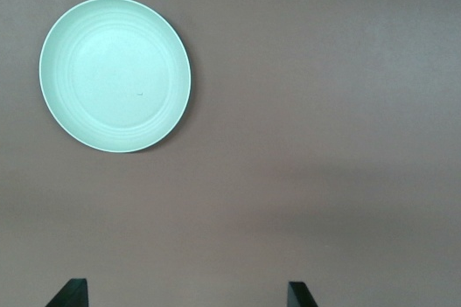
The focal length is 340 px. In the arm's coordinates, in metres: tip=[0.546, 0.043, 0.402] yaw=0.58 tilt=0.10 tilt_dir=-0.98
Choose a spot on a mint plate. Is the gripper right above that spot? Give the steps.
Mint plate: at (115, 73)
Going straight down, the gripper lands at: (203, 148)
Error right in the picture ≈ -0.134 m
Error up in the picture ≈ 0.122 m
Picture right, in the arm's axes = (cos(yaw), sin(yaw)) = (cos(0.58), sin(0.58)) = (0.836, 0.548)
Picture up, in the arm's axes = (-sin(yaw), cos(yaw)) = (-0.548, 0.836)
Move = error right × picture right + error up × picture up = -0.134 × (0.836, 0.548) + 0.122 × (-0.548, 0.836) = (-0.179, 0.029) m
Goal = tip + move = (0.546, 0.043) + (-0.179, 0.029) = (0.367, 0.072) m
Distance to move = √((-0.179)² + 0.029²) = 0.181 m
Lined up (within 0.02 m)? 0.181 ≥ 0.02, so no
